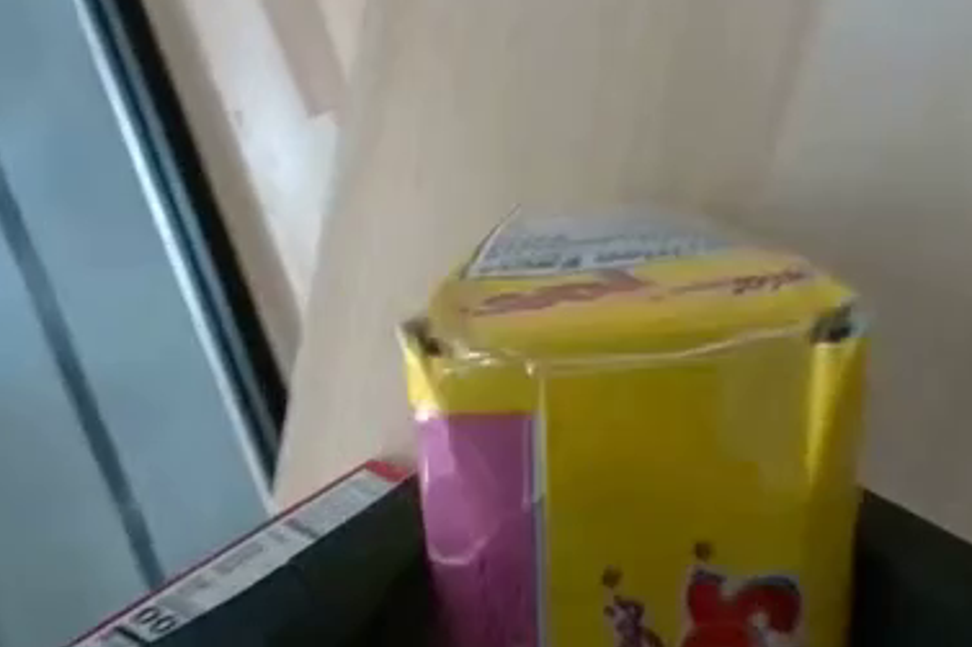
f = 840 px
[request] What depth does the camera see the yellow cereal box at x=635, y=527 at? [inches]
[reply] 2.8 inches
